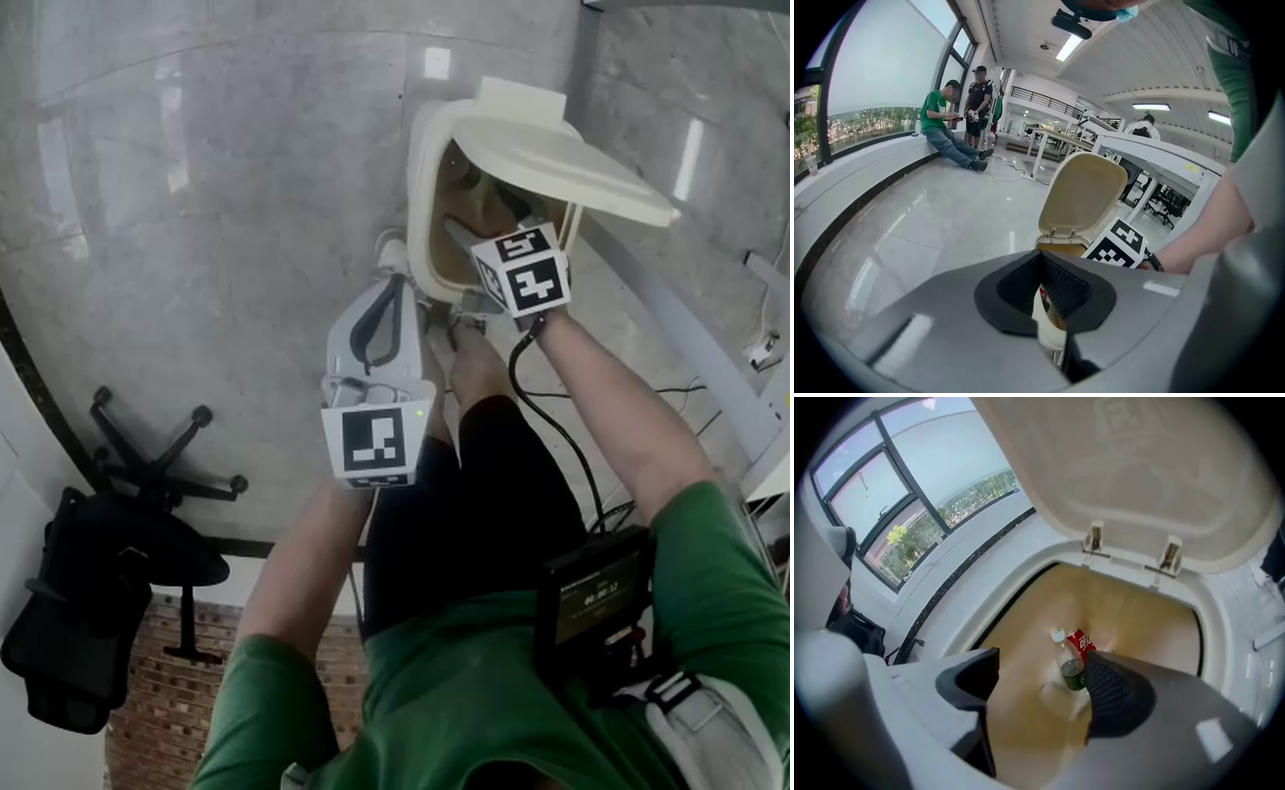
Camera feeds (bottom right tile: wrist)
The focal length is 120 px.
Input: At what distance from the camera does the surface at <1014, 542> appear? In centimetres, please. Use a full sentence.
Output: The camera is separated from the surface at <1014, 542> by 113.3 cm.
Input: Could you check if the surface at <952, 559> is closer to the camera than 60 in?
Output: yes
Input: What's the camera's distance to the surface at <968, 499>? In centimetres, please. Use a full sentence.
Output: The z-distance from the camera to the surface at <968, 499> is 112.4 cm.
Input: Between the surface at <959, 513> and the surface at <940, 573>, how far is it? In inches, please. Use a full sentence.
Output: A straight line from the surface at <940, 573> to the surface at <959, 513> would be 31.7 in long.
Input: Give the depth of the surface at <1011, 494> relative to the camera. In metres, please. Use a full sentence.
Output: Seen from the camera, the surface at <1011, 494> lies at a depth of 1.461 m.
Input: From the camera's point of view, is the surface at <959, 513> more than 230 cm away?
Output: no
